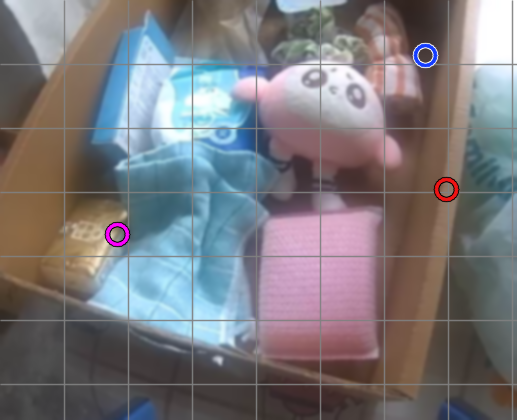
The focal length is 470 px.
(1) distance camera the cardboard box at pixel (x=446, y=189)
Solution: 255 mm.
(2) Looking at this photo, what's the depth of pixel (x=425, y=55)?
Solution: 398 mm.
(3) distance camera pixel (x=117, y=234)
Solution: 349 mm.
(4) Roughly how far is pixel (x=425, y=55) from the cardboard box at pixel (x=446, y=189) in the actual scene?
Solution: 198 mm.
